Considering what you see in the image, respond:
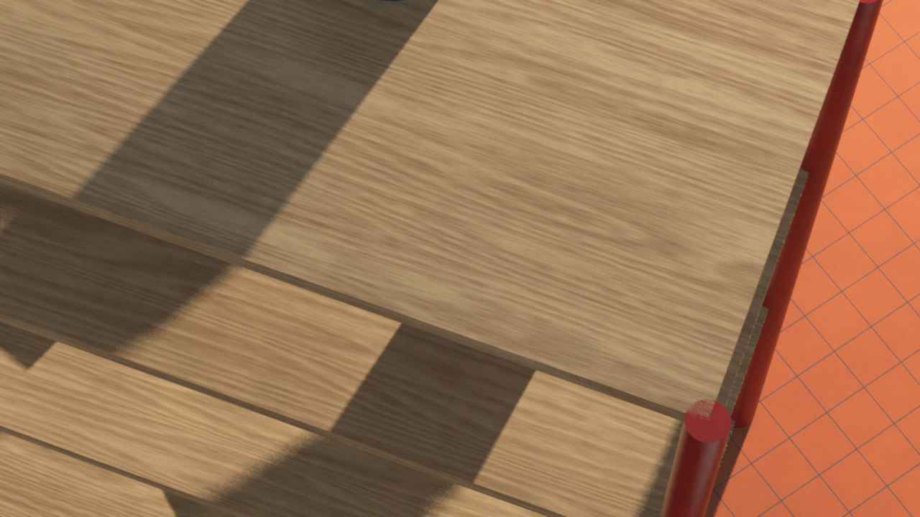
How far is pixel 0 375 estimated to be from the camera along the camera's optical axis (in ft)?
5.454

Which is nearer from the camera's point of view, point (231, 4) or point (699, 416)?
point (699, 416)

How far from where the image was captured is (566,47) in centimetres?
134.2

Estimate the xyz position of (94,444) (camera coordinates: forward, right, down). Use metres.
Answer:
(1.645, -0.219, 0.112)

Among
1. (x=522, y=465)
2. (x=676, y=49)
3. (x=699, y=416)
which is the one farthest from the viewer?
(x=522, y=465)

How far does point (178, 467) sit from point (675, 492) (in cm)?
41.7

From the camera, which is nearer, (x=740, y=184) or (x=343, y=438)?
(x=740, y=184)

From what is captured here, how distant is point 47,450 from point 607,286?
662 millimetres

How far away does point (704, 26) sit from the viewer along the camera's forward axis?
4.425 ft

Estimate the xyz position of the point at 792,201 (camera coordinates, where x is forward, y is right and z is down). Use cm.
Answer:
(151.6, 18.4, -3.2)

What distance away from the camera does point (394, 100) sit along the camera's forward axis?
1328mm

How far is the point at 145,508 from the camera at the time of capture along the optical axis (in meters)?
1.824

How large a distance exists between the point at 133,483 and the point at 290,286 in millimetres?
390

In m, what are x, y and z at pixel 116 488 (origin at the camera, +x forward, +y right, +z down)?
(1.829, -0.230, 0.154)

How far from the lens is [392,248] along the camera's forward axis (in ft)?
4.244

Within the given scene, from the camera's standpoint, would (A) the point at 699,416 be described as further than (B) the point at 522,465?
No

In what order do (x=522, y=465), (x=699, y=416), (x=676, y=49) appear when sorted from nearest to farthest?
(x=699, y=416) < (x=676, y=49) < (x=522, y=465)

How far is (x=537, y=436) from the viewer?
1.453 meters

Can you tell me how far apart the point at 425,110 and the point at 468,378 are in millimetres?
197

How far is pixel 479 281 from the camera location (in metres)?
1.287

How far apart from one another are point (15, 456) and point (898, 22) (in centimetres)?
71.1

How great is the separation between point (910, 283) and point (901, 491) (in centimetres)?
15.6

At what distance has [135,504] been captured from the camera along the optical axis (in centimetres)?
182.5
